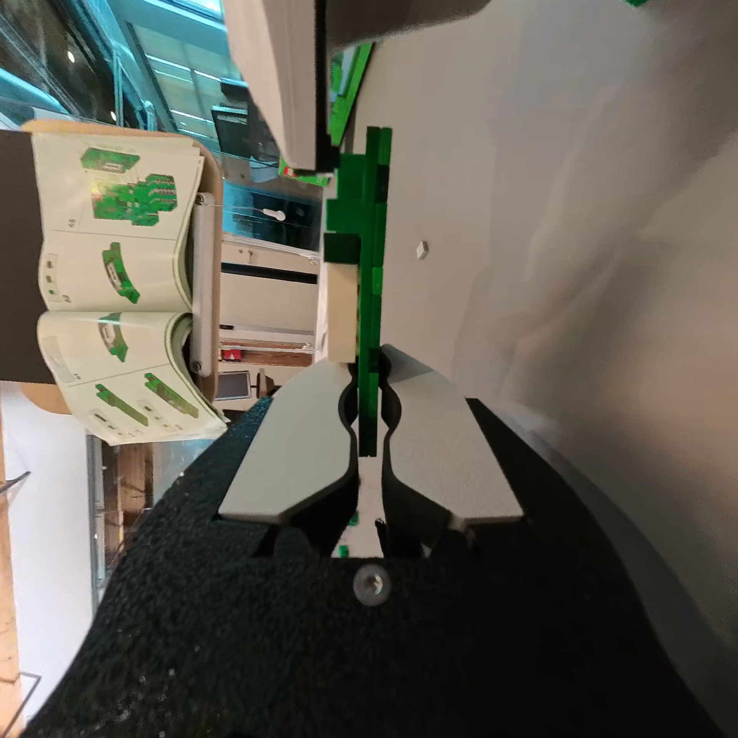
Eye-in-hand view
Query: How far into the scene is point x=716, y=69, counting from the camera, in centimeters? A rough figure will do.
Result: 7
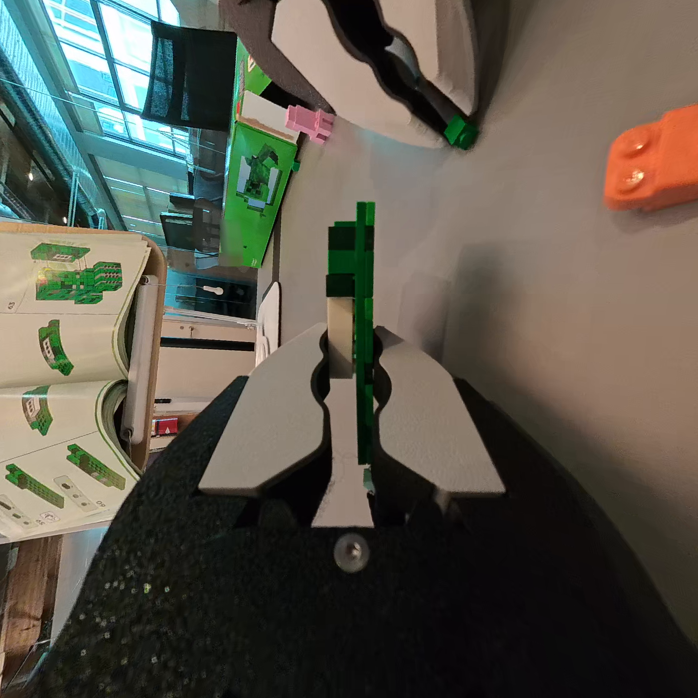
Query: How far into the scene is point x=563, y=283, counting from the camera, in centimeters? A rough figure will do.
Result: 9
